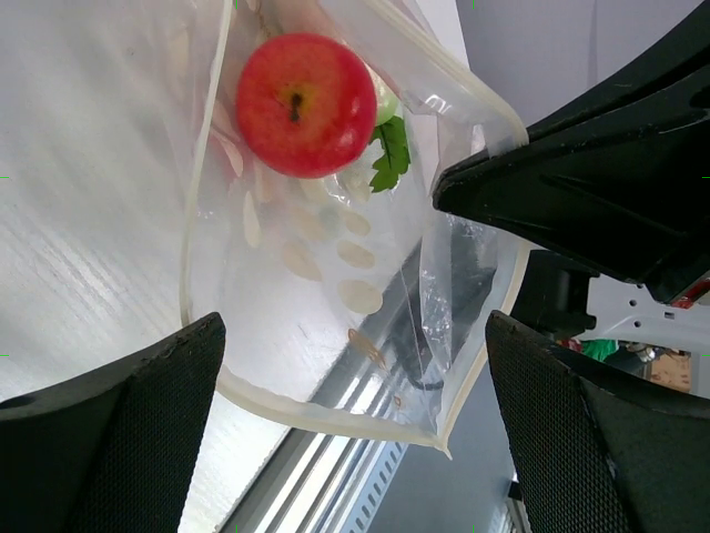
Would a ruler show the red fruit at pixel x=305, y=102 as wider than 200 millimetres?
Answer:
Nope
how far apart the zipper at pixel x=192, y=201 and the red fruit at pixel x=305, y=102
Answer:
83 millimetres
